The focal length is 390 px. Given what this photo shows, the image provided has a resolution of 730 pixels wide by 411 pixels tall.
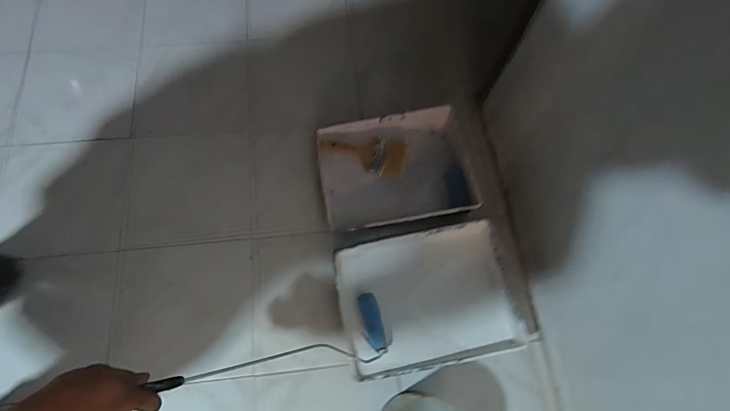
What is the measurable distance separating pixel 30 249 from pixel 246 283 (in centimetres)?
51.3

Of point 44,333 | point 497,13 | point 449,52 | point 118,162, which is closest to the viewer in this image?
point 44,333

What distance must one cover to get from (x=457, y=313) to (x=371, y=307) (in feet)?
0.636

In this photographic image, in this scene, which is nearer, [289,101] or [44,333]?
[44,333]

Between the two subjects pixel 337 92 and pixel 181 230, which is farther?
pixel 337 92

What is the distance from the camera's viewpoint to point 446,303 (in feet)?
2.885

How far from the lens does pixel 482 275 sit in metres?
0.896

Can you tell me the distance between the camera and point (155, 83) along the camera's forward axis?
1.127 m

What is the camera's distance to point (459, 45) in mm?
1127

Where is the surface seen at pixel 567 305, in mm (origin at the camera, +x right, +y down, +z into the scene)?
(425, 210, 829)

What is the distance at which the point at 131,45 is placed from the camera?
115.4 cm

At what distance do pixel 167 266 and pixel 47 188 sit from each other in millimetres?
398

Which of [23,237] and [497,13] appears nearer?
[23,237]

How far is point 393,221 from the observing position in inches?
36.66

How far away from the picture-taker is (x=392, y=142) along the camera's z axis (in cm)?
100.3

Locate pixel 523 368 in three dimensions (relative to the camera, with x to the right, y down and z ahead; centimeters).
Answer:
(35.4, 36.5, 87.6)

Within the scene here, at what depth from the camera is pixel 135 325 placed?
0.835 meters

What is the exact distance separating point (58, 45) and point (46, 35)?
6.2 centimetres

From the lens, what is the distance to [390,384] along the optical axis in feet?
2.634

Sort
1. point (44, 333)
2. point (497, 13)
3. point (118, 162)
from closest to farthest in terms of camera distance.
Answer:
point (44, 333) → point (118, 162) → point (497, 13)

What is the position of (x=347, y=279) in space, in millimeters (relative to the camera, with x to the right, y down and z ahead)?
(-38, 164, 873)

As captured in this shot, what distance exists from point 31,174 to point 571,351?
1346 millimetres

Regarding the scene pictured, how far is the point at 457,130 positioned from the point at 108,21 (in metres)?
1.091
